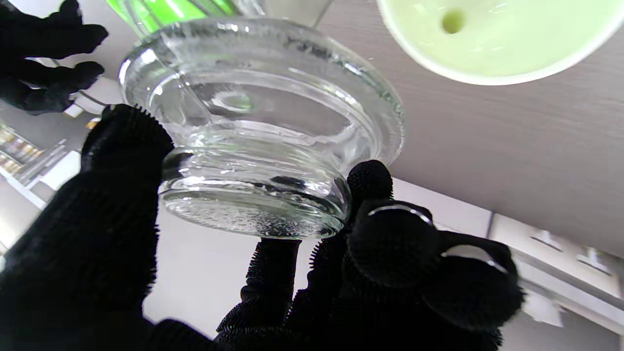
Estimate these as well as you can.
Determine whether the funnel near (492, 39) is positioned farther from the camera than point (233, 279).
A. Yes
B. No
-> B
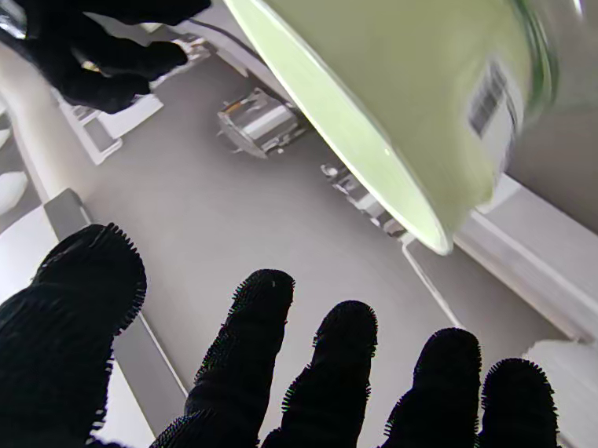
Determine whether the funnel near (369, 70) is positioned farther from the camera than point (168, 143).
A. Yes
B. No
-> B
